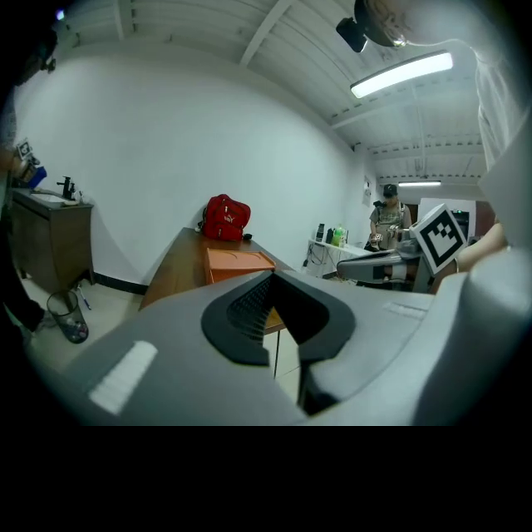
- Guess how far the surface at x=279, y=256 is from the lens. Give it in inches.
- ~55.7 inches
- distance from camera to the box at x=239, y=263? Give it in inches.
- ~16.4 inches
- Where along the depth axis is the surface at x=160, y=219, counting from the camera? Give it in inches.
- ~32.4 inches
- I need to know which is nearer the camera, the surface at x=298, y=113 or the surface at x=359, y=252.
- The surface at x=359, y=252
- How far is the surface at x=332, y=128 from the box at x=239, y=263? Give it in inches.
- ~95.6 inches
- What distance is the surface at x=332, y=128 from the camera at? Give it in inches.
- ~70.0 inches
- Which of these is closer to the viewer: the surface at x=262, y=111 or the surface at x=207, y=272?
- The surface at x=207, y=272
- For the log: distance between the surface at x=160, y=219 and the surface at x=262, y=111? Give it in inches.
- ~57.5 inches
